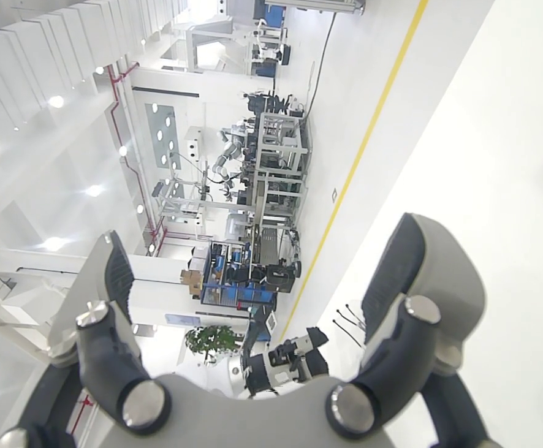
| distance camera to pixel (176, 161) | 20.0 ft |
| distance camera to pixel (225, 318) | 18.5 ft |
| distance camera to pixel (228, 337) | 18.9 ft |
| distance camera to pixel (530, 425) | 0.7 ft |
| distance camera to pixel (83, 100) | 13.8 ft |
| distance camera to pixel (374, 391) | 0.2 ft |
